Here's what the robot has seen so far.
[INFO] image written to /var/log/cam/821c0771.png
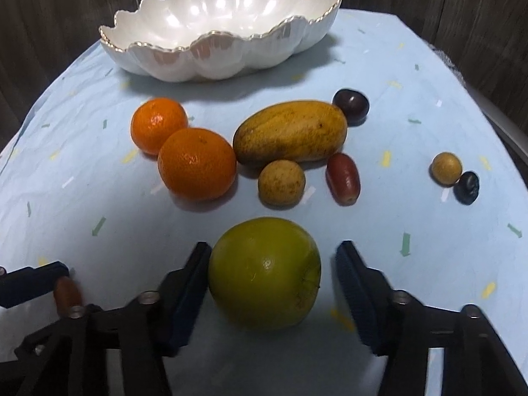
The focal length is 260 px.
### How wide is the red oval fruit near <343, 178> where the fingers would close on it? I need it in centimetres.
2.0

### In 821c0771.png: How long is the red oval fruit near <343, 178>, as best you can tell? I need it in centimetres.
3.3

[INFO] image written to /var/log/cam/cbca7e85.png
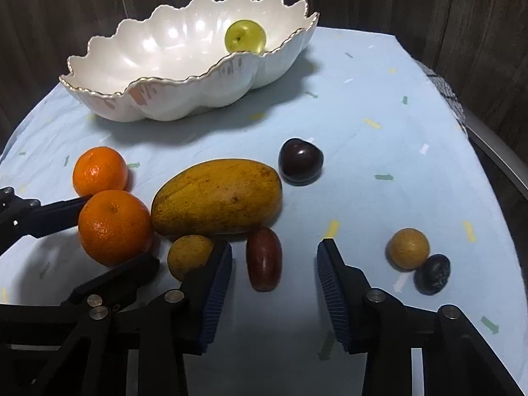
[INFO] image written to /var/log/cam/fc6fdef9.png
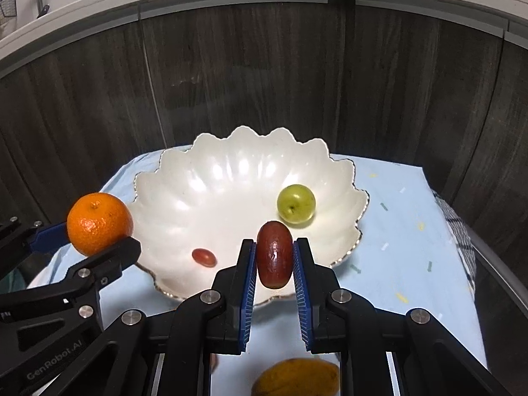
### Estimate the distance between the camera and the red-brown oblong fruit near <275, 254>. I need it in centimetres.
11.3

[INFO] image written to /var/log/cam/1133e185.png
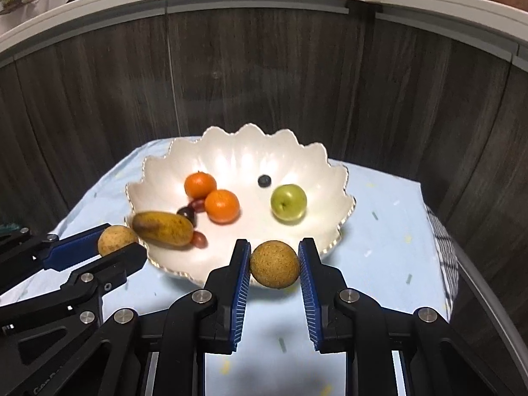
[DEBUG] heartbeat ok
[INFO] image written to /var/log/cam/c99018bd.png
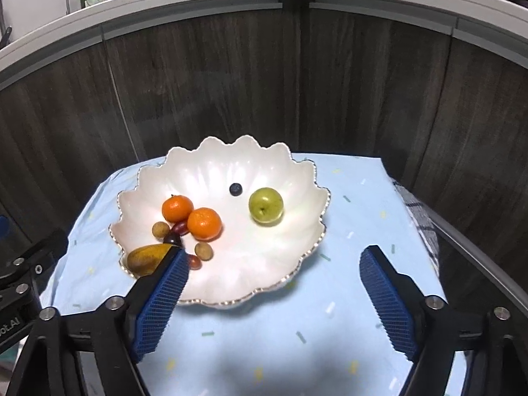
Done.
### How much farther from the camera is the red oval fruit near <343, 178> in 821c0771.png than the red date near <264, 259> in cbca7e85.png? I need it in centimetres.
2.5

